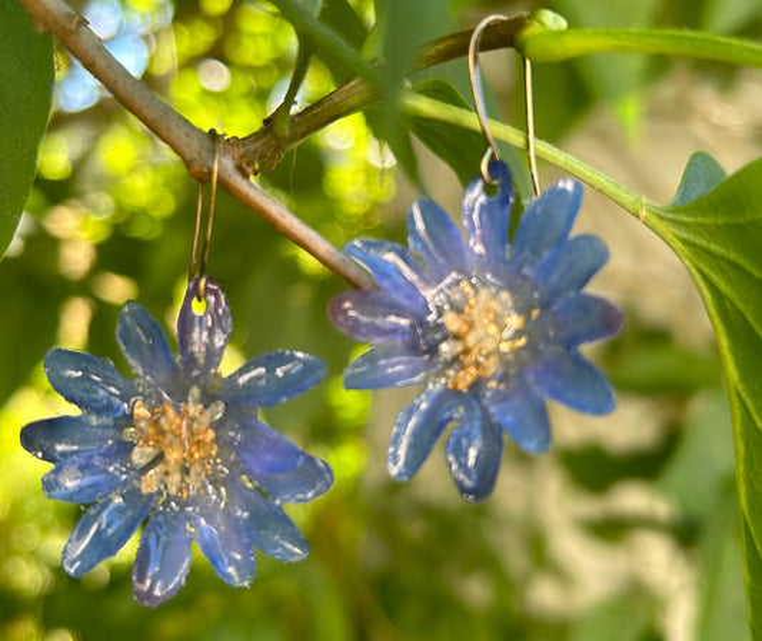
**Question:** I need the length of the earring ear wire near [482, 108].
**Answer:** The physical length of the earring ear wire near [482, 108] comes to roughly 18 millimetres.

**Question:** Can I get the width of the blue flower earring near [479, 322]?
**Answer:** Edge to edge, the blue flower earring near [479, 322] spans 28 millimetres.

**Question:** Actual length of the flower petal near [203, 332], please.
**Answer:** The actual length of the flower petal near [203, 332] is close to 11 millimetres.

